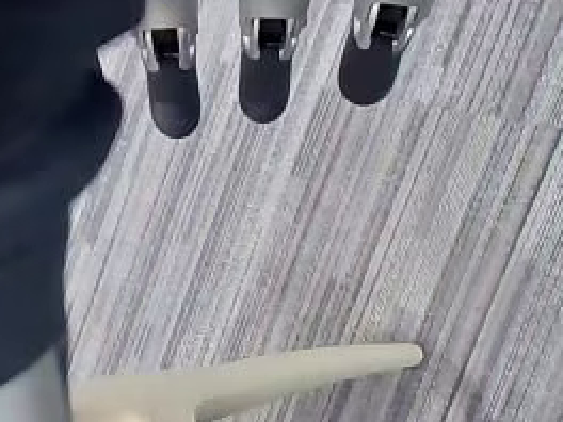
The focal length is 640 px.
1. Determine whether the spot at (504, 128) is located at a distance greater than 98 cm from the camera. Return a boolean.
false
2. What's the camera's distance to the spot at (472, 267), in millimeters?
Maybe 629 mm.
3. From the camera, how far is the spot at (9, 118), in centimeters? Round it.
I'd say 5 cm.
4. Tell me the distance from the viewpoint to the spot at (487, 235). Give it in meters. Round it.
0.62 m, roughly.
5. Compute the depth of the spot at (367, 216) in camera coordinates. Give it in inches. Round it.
The depth is 28 in.
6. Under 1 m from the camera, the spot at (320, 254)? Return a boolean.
true
